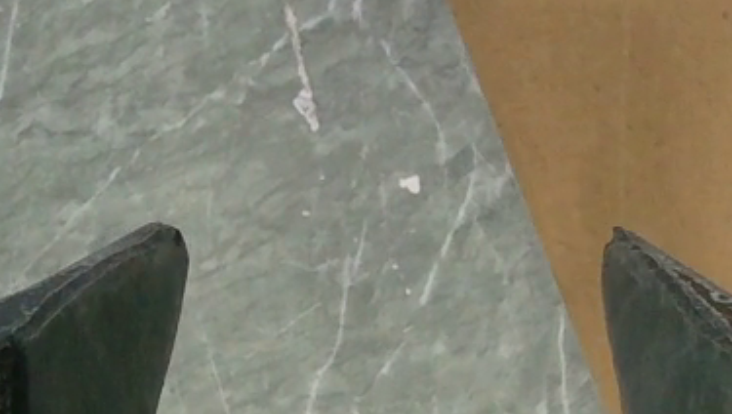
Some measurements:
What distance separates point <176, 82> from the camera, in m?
About 0.518 m
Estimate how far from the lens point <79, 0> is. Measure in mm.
About 534 mm
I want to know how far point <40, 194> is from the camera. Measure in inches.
About 20.3 in
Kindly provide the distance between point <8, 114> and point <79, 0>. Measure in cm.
About 8.2 cm
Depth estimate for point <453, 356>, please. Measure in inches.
About 18.7 in
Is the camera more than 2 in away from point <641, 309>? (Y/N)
Y
